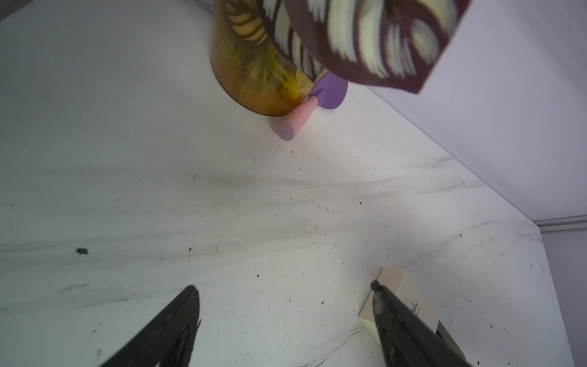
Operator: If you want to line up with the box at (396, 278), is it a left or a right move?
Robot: Should be right.
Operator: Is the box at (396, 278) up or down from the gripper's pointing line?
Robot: It's down in the gripper's frame.
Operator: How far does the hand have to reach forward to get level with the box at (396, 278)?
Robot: About 4.8 inches, forward only.
